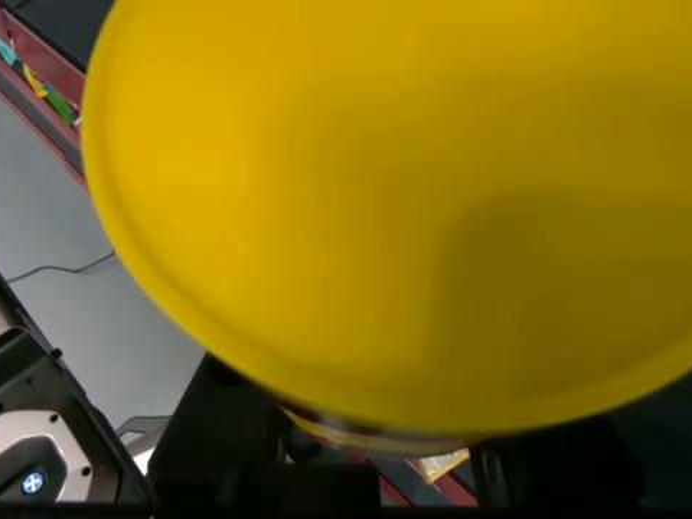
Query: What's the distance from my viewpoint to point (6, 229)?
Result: Roughly 143.9 centimetres.
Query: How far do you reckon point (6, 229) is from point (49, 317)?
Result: I get 35.5 centimetres.
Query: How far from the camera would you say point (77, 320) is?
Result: 131.9 centimetres.
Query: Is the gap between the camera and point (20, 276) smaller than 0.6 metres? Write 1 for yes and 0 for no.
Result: 0
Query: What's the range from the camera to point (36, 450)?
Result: I'd estimate 39.0 centimetres.
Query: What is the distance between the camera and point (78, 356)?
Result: About 127.2 centimetres from the camera.
